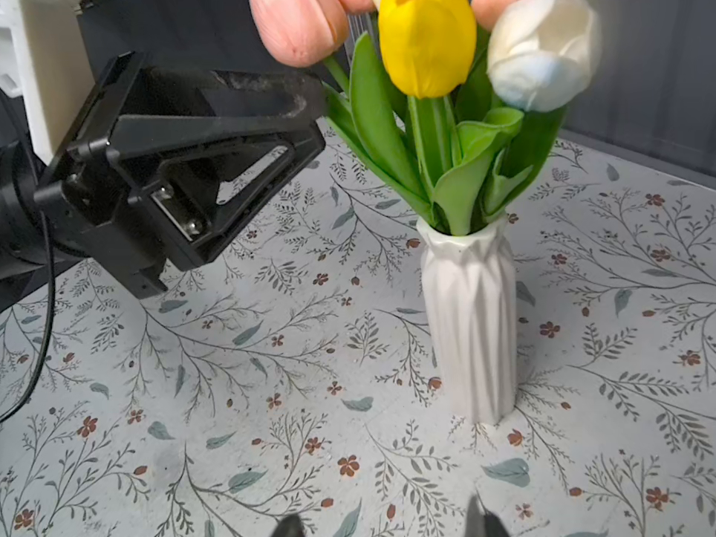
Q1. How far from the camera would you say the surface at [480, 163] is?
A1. It's 0.186 metres away.

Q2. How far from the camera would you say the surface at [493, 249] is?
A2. It's 0.278 metres away.

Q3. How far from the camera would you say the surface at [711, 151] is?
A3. It's 0.493 metres away.

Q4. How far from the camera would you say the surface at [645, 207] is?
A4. It's 0.491 metres away.

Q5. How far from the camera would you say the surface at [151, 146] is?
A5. It's 0.189 metres away.

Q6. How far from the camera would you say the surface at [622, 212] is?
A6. It's 0.495 metres away.

